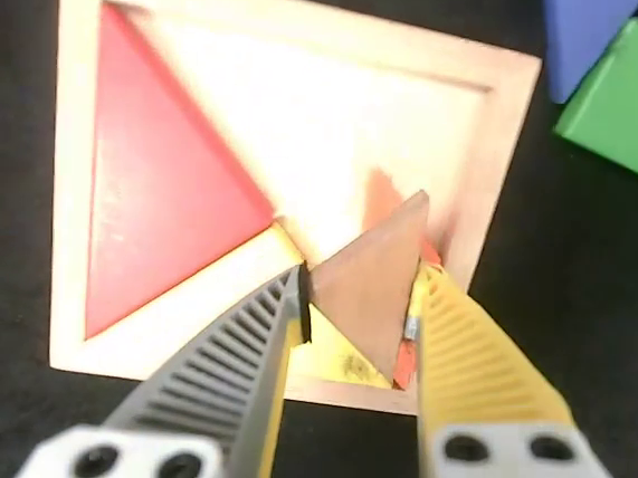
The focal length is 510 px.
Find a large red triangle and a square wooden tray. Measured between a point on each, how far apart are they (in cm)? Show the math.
Large red triangle: pixel (158, 178), depth ~ 14.0 cm
Square wooden tray: pixel (292, 21), depth ~ 13.1 cm
Difference in the image plane ~ 5.5 cm
Depth difference = 14.0 - 13.1 = 0.9 cm
Total distance = sqrt(difference in the image plane**2 + depth difference**2) = sqrt(5.5**2 + 0.9**2) = 5.6 cm
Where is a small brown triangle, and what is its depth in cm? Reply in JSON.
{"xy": [380, 257], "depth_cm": 12.3}
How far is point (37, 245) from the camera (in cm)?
14.7
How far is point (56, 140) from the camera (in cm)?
13.7
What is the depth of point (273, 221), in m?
0.147
